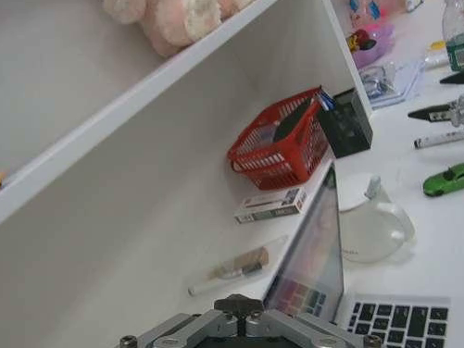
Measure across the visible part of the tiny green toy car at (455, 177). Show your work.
Actual size: about 3.4 cm
Edges: (452, 167), (459, 189)
Apparent size = sqrt((459 - 452)^2 + (189 - 167)^2) = 23 px
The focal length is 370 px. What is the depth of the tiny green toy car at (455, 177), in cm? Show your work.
Depth = focal length * actual size / apparent size = 370 * 3.4 / 23 = 54.7 cm
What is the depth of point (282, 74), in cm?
86.3
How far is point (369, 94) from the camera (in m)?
0.86
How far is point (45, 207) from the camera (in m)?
0.54
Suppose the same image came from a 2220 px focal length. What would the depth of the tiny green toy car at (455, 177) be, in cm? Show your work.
Depth = focal length * actual size / apparent size = 2220 * 3.4 / 23 = 328.2 cm
